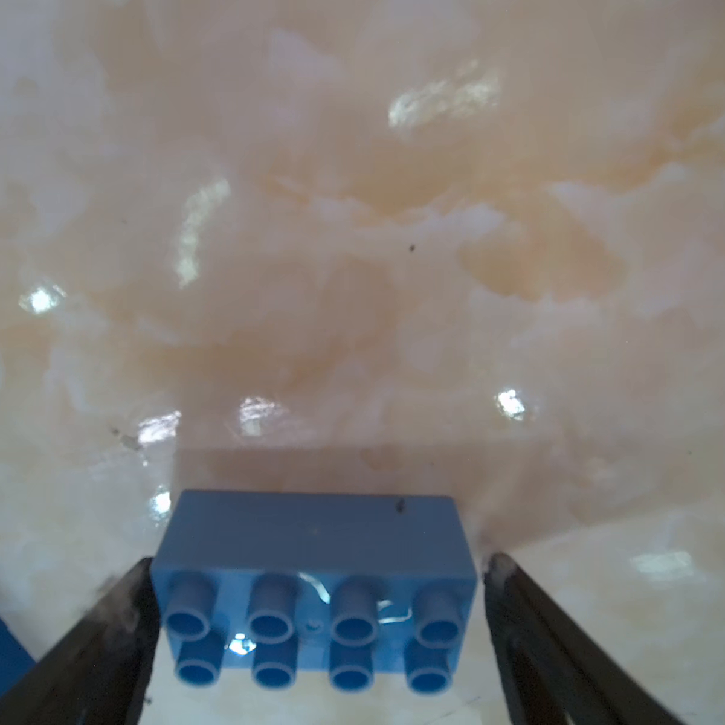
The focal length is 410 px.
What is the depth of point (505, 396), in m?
0.083
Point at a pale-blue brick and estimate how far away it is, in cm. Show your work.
Pixel: (312, 534)
Endpoints: (154, 585), (473, 597)
Size in pixels = sqrt((473 - 154)^2 + (597 - 585)^2) = 319 px
Actual size: about 6.1 cm
Distance = focal length * actual size / size in pixels = 410 * 6.1 / 319 = 7.8 cm
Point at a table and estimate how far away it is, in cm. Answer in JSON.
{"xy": [302, 251], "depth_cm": 7.2}
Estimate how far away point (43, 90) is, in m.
0.063
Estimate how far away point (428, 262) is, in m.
0.073
